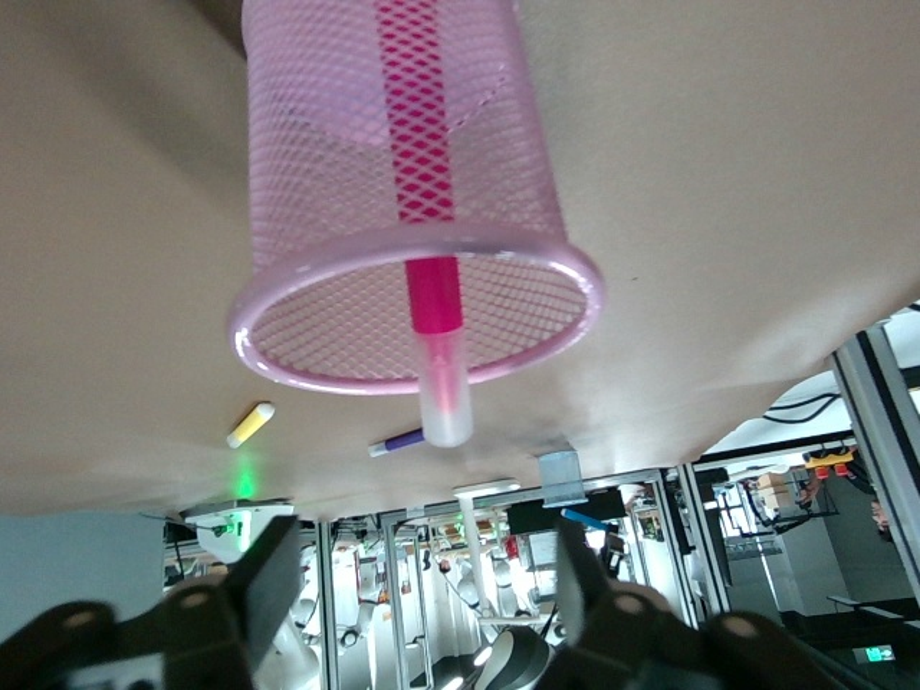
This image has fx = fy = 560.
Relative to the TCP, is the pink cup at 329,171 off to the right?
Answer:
No.
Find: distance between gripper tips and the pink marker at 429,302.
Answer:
About 7.6 centimetres.
